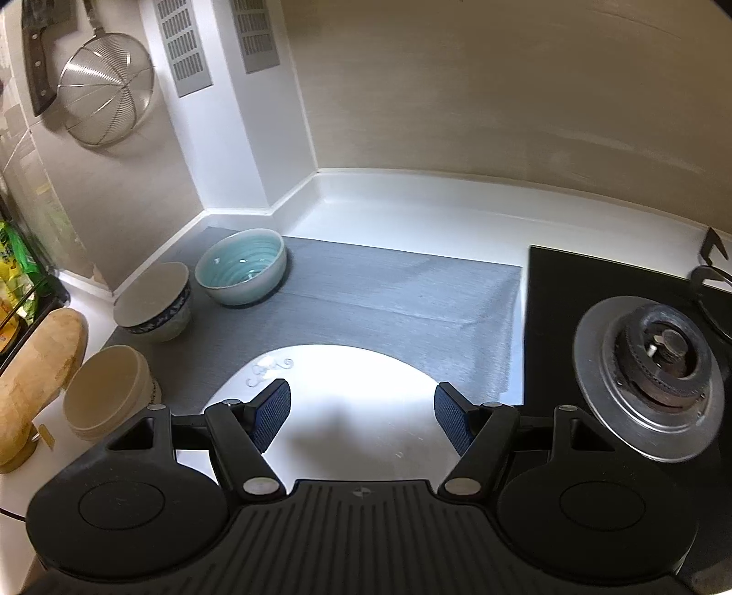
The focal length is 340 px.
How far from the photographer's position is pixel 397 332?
331 millimetres

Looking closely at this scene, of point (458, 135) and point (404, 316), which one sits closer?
point (404, 316)

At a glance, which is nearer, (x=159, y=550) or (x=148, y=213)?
(x=159, y=550)

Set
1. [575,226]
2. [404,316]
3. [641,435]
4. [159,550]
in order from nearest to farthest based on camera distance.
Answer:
[159,550], [641,435], [404,316], [575,226]

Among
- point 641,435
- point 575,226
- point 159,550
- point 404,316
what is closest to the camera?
point 159,550

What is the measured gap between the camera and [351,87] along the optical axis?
0.433 meters

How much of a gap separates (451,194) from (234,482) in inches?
19.51

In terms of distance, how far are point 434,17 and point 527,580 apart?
51.7cm

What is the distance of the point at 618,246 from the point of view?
1.234 feet

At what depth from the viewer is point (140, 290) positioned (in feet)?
1.244

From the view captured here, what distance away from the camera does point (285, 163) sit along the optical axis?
49.5cm

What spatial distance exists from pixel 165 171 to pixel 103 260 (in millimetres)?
171

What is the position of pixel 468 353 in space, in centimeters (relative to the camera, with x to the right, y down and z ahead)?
(9.5, 4.1, 29.7)

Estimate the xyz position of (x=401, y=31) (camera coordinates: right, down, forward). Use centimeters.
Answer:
(5.3, -37.6, 35.4)

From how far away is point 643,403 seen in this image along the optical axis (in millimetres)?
205

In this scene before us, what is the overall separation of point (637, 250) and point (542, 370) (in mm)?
289

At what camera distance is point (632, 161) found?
1.088ft

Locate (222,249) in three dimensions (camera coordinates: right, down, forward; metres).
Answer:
(-0.194, -0.081, 0.444)

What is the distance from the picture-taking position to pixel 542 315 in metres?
0.311

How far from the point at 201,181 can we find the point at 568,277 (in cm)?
55.3

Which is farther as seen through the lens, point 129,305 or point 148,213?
point 148,213

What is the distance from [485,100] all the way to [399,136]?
0.144 m

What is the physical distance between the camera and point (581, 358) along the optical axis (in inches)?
10.32
